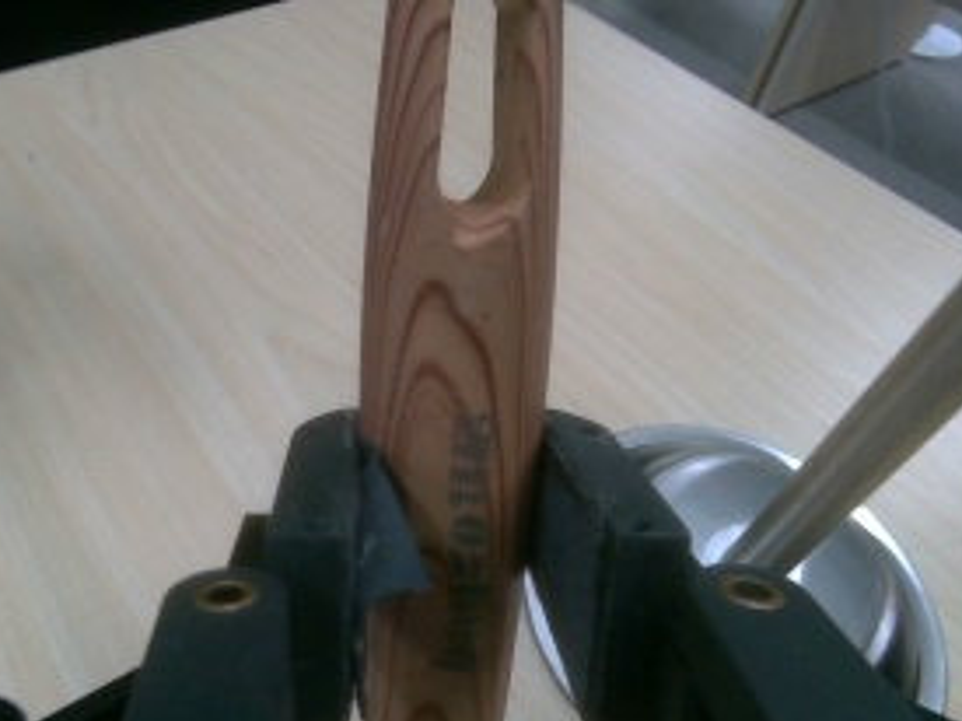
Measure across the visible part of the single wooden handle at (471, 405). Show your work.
Physical span: about 2.2 cm
Edges: (363, 399), (544, 410)
Apparent span = sqrt((544 - 363)^2 + (410 - 399)^2) = 181 px
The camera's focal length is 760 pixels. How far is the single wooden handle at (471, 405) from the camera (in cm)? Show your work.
Distance from the camera = focal length * physical span / apparent span = 760 * 2.2 / 181 = 9.2 cm
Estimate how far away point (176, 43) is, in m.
0.471
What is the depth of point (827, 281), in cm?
37.1
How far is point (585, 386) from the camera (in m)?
0.326
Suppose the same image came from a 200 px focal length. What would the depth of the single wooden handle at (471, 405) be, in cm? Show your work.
Distance from the camera = focal length * physical span / apparent span = 200 * 2.2 / 181 = 2.4 cm
